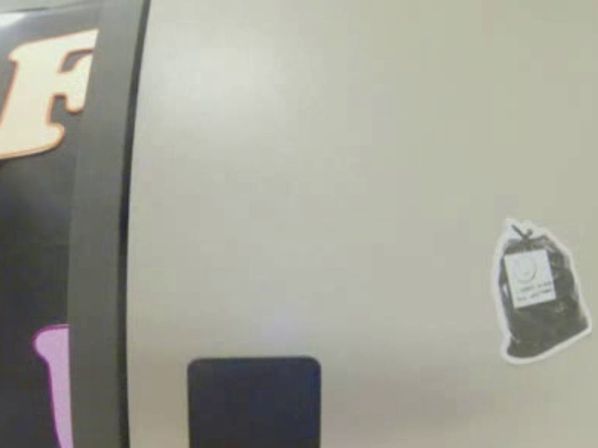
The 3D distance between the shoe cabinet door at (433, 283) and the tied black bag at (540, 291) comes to 41 mm.
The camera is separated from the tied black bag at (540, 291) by 157 mm.
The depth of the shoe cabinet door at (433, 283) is 154 mm.
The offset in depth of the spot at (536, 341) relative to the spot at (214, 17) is -33 mm.
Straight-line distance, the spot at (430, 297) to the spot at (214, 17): 146 mm.
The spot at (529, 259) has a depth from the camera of 160 mm.
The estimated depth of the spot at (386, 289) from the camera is 152 mm.
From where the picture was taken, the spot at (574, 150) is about 176 mm away.
